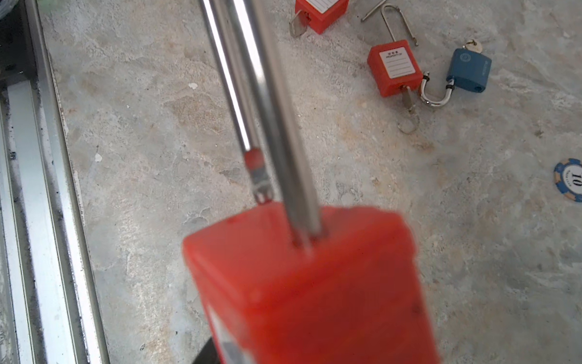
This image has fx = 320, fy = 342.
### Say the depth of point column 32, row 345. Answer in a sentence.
Along the camera's viewing axis, point column 32, row 345 is 25.6 cm out.

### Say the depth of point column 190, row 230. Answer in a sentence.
Along the camera's viewing axis, point column 190, row 230 is 28.8 cm out.

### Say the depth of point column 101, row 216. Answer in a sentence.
Along the camera's viewing axis, point column 101, row 216 is 28.9 cm out.

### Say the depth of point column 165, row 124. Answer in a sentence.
Along the camera's viewing axis, point column 165, row 124 is 31.5 cm out.

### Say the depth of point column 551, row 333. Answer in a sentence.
Along the camera's viewing axis, point column 551, row 333 is 27.4 cm out.

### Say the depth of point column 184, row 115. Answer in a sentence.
Along the camera's viewing axis, point column 184, row 115 is 31.9 cm out.

